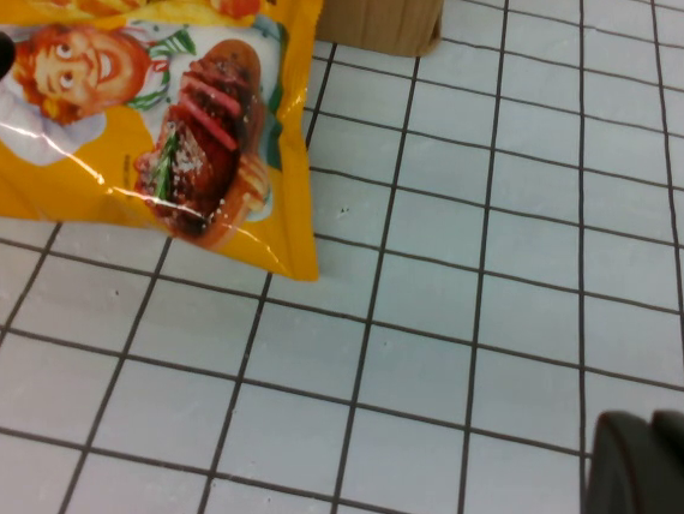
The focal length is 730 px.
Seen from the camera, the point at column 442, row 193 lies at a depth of 36.1 cm.
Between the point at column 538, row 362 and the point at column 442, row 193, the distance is 9.7 cm.
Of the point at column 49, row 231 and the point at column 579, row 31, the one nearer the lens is the point at column 49, row 231.
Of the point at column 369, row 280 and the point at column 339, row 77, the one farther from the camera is the point at column 339, row 77.
